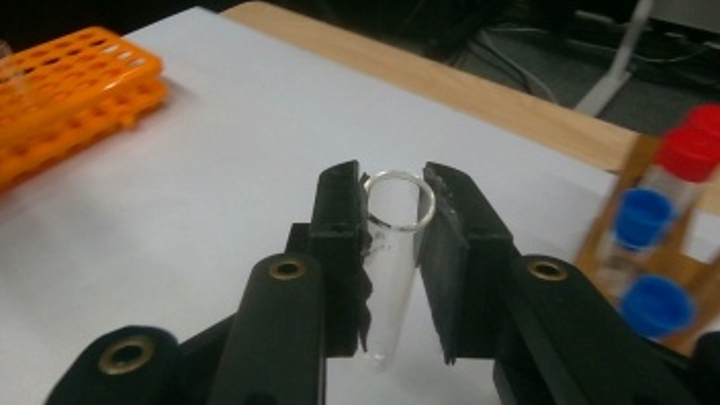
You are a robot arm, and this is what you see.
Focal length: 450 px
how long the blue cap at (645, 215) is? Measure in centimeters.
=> 2.1 cm.
